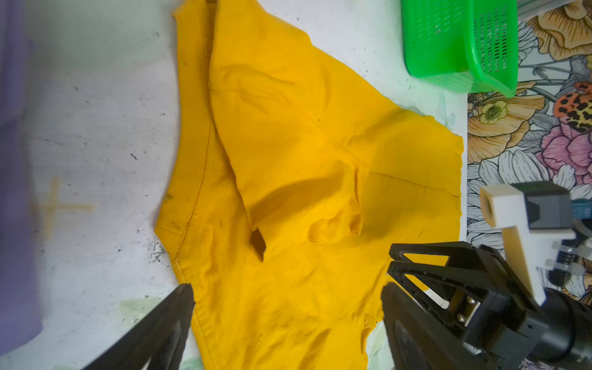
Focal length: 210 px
Q1. If the gripper is at the image centre, which way, left or right, must it move in the image to reach the green basket at (461, 35)?
A1. right

Q2. Which way does the green basket at (461, 35) travel if it's shoved inward, toward the photo's middle, right or left?
A2. left

